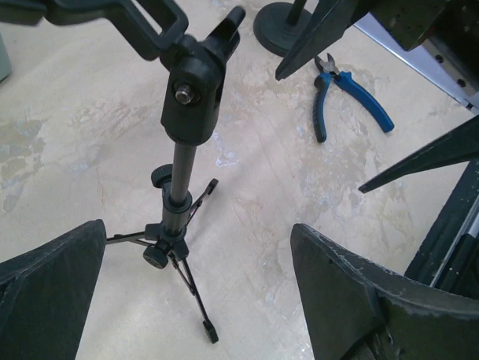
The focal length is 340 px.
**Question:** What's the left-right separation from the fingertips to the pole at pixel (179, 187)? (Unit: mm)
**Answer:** It's 12 millimeters to the left.

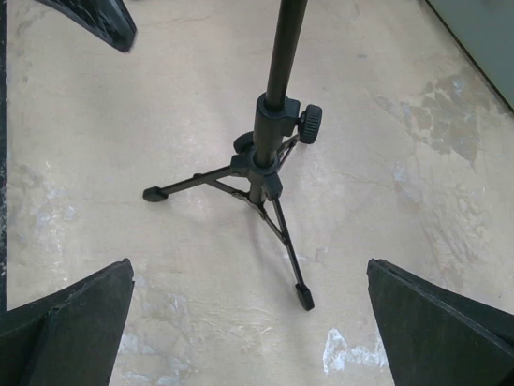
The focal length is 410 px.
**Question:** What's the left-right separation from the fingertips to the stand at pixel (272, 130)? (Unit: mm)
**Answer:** It's 13 millimeters to the right.

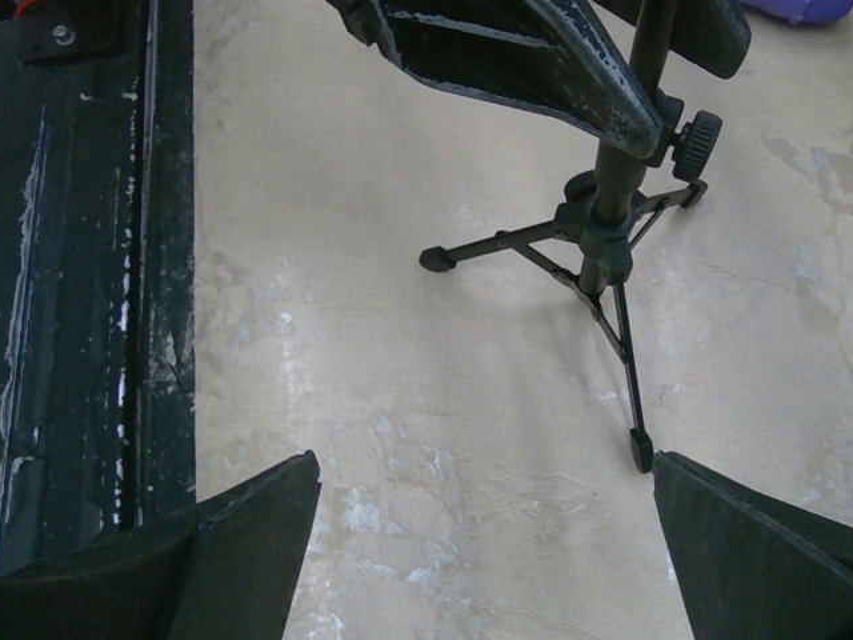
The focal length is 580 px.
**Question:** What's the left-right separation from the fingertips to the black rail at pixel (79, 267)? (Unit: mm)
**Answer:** It's 252 millimeters to the left.

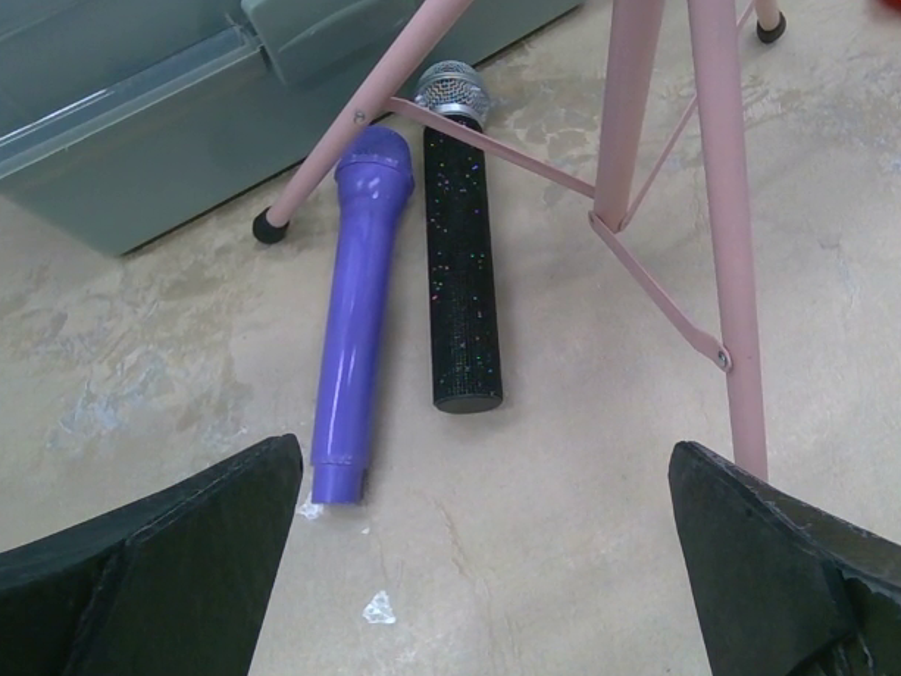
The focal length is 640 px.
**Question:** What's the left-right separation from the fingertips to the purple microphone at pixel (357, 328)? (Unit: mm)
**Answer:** It's 82 millimeters to the left.

